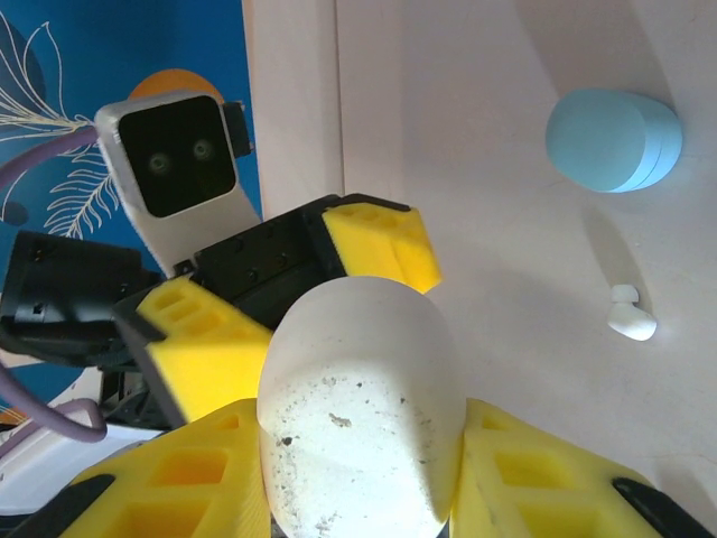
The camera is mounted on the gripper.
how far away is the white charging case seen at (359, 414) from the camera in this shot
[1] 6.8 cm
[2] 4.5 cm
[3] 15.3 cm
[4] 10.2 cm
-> 1
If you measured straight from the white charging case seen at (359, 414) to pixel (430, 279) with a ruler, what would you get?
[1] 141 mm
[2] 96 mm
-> 2
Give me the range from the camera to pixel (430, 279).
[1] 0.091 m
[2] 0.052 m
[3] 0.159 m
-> 3
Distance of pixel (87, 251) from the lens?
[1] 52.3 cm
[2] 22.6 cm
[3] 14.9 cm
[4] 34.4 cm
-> 2
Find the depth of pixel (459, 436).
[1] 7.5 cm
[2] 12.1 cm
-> 1
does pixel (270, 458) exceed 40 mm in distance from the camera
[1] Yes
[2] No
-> 1
